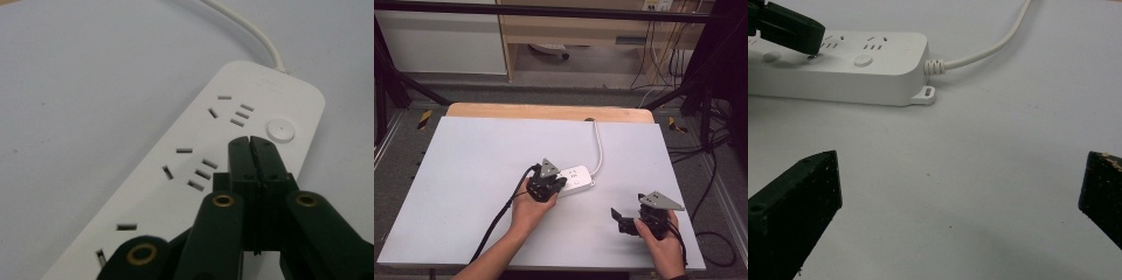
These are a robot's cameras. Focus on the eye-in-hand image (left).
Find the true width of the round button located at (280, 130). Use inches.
My estimate is 0.5 in.
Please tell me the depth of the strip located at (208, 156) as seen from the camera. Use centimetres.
It's about 12.2 cm away.
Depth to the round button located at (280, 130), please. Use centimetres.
13.3 cm from the camera.
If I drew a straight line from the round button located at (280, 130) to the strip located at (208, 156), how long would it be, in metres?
~0.040 m
